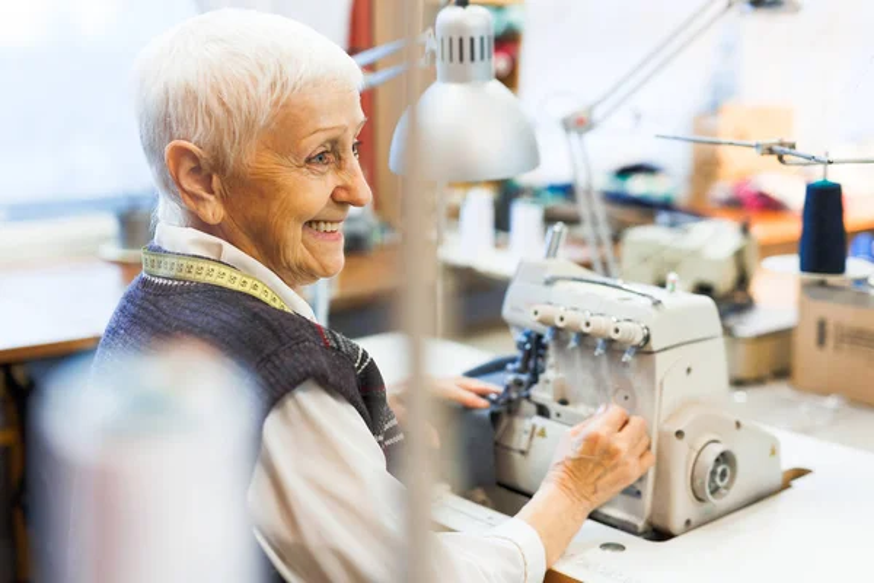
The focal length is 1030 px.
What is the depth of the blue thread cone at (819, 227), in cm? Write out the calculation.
Opposite edges: (822, 179), (822, 274)
Physical size: about 14.9 cm
Apparent size = 274 - 179 = 95 px
Distance from the camera = focal length * physical size / apparent size = 1030 * 14.9 / 95 = 161.5 cm
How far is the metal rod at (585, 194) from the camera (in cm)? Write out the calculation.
Opposite edges: (574, 131), (597, 272)
Physical size: about 29.6 cm
Apparent size = sqrt((597 - 574)^2 + (272 - 131)^2) = 143 px
Distance from the camera = focal length * physical size / apparent size = 1030 * 29.6 / 143 = 213.2 cm
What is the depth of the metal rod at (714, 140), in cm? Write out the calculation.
Opposite edges: (655, 136), (757, 145)
Physical size: about 16.4 cm
Apparent size = sqrt((757 - 655)^2 + (145 - 136)^2) = 102 px
Distance from the camera = focal length * physical size / apparent size = 1030 * 16.4 / 102 = 165.6 cm
